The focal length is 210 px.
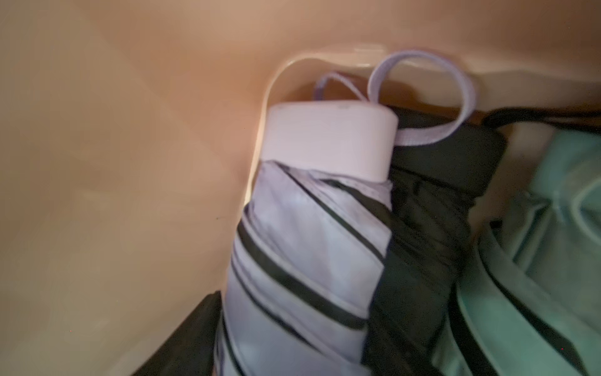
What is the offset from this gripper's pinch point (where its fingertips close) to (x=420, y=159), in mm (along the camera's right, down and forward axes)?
(60, -62, 1)

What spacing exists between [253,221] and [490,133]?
108 millimetres

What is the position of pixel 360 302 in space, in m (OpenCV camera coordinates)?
(0.024, 0.036, 0.069)

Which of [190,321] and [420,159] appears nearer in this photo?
[190,321]

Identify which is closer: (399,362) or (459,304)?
(399,362)

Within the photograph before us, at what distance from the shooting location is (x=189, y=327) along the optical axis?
72mm

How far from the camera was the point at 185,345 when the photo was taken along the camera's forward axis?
65 millimetres

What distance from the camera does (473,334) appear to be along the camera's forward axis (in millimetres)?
80

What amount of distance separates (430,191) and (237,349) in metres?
0.099

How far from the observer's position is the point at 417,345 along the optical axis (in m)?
0.089

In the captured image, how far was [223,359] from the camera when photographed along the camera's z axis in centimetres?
7.5

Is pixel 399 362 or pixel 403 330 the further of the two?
pixel 403 330

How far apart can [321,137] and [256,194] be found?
0.107ft

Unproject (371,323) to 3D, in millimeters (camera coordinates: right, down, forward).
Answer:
(29, 45, 74)

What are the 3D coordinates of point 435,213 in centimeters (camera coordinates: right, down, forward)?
(6.6, 1.2, 9.4)

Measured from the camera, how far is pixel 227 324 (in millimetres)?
76

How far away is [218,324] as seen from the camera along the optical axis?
0.085 metres

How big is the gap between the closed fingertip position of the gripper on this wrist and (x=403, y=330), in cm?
4.8

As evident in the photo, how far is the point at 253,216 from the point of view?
0.261 feet

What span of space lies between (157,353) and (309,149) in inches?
3.01

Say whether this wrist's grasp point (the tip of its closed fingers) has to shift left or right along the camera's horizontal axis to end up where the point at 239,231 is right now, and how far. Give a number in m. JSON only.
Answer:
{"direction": "left", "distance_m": 0.020}

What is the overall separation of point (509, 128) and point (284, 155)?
0.336ft

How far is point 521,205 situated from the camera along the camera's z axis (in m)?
0.085

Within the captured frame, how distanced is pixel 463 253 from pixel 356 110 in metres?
0.076
